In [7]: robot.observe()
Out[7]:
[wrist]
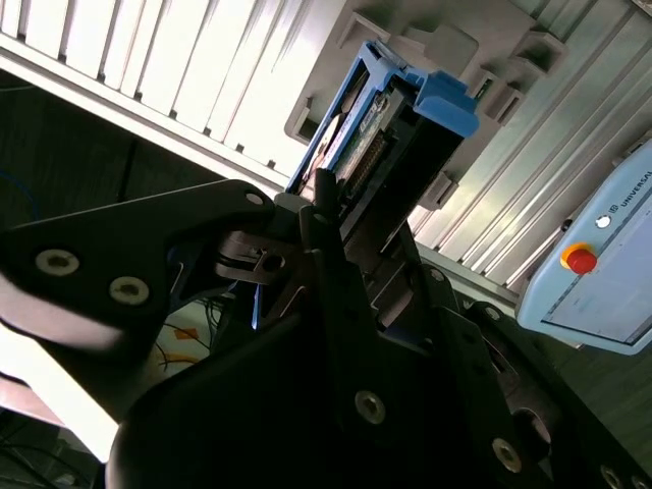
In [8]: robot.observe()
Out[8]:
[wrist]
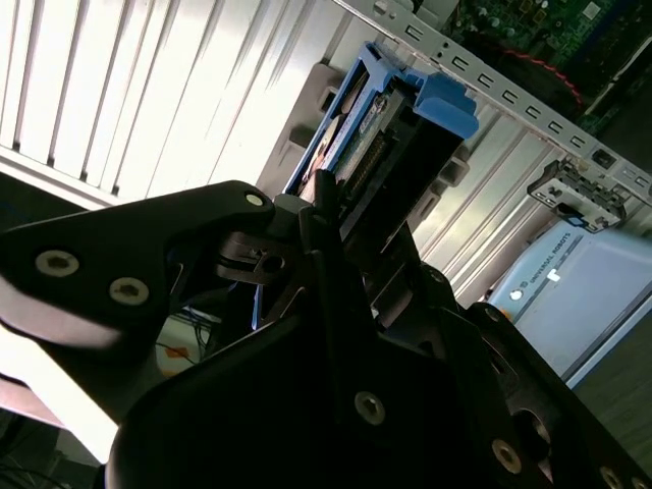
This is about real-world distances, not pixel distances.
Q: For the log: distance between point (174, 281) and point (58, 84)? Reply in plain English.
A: The segment joining point (174, 281) and point (58, 84) has a length of 0.470 m.
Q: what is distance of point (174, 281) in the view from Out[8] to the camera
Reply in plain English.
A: The range from the camera to point (174, 281) in the view from Out[8] is 0.095 m.
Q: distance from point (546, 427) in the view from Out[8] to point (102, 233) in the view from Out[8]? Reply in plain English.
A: Measured point to point, point (546, 427) in the view from Out[8] and point (102, 233) in the view from Out[8] are 0.110 m apart.
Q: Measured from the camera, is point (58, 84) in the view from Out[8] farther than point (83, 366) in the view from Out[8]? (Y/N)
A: Y.
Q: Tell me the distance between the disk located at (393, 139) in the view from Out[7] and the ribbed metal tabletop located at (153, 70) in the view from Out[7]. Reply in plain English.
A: The disk located at (393, 139) in the view from Out[7] and the ribbed metal tabletop located at (153, 70) in the view from Out[7] are 0.383 m apart.
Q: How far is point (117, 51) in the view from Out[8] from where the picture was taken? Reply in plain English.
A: The z-distance from the camera to point (117, 51) in the view from Out[8] is 0.423 m.
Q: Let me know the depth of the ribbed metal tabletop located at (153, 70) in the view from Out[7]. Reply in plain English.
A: The estimated depth of the ribbed metal tabletop located at (153, 70) in the view from Out[7] from the camera is 0.418 m.
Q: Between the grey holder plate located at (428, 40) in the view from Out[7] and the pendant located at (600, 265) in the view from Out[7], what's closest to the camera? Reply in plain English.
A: Comparing how far the grey holder plate located at (428, 40) in the view from Out[7] and the pendant located at (600, 265) in the view from Out[7] are from the camera, the nearer is the grey holder plate.
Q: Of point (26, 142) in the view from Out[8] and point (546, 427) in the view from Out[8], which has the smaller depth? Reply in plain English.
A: Out of point (26, 142) in the view from Out[8] and point (546, 427) in the view from Out[8], closest to the camera is point (546, 427) in the view from Out[8].
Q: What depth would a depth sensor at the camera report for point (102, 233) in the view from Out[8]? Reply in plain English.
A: Point (102, 233) in the view from Out[8] lies at roughly 0.078 m from the camera.
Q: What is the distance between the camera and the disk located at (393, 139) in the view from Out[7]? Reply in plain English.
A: Along the camera's viewing axis, the disk located at (393, 139) in the view from Out[7] is 0.128 m out.
